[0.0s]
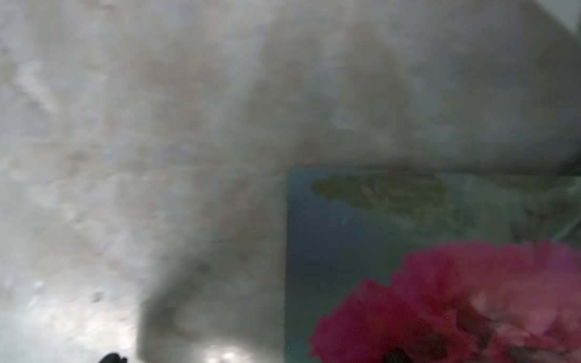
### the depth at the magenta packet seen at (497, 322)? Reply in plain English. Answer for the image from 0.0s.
The magenta packet seen at (497, 322) sits 10 centimeters from the camera.

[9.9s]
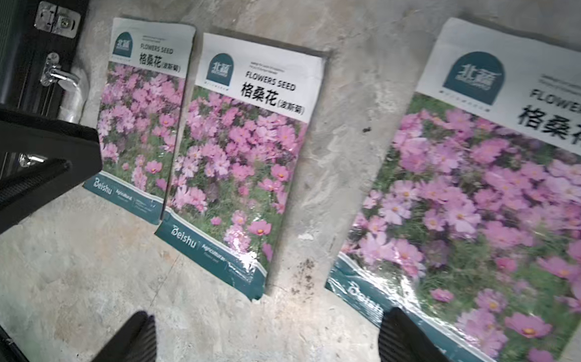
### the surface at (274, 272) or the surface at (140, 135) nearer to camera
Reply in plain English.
Comparing the surface at (274, 272) and the surface at (140, 135), the smaller distance from the camera belongs to the surface at (274, 272).

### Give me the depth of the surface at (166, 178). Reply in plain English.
From the lens, the surface at (166, 178) is about 29 centimeters away.

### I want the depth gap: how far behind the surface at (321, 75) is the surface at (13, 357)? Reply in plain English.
The depth gap between the surface at (321, 75) and the farther surface at (13, 357) is 20 centimeters.

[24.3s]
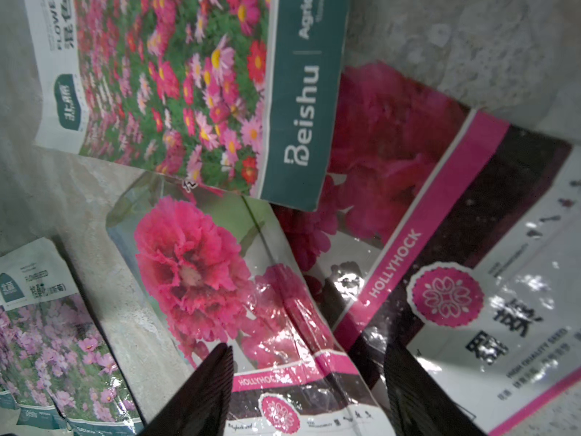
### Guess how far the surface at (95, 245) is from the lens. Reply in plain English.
From the viewpoint of this photo, the surface at (95, 245) is 16 centimeters away.

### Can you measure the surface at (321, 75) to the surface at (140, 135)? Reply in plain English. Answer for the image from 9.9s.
The straight-line distance between the surface at (321, 75) and the surface at (140, 135) is 18 centimeters.

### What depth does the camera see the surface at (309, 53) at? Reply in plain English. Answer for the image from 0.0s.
Seen from the camera, the surface at (309, 53) lies at a depth of 9 centimeters.

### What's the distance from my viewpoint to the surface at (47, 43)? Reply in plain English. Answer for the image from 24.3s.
Measured from the camera, the surface at (47, 43) is 13 centimeters away.

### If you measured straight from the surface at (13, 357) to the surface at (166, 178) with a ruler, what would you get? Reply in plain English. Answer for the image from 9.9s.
The segment joining the surface at (13, 357) and the surface at (166, 178) has a length of 35 centimeters.

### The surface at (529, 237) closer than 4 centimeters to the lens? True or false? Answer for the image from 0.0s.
False

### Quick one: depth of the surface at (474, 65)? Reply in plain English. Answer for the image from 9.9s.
The surface at (474, 65) lies at roughly 19 centimeters from the camera.

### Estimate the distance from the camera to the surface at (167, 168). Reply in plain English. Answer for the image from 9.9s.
Relative to the camera, the surface at (167, 168) sits at a depth of 29 centimeters.

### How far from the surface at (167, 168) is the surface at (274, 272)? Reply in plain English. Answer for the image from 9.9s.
distance from the surface at (274, 272) to the surface at (167, 168) is roughly 13 centimeters

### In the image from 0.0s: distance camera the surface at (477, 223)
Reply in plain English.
Relative to the camera, the surface at (477, 223) sits at a depth of 9 centimeters.

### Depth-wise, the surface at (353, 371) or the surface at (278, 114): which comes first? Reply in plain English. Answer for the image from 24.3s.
Measured from the camera, the closer of the surface at (353, 371) and the surface at (278, 114) is the surface at (278, 114).

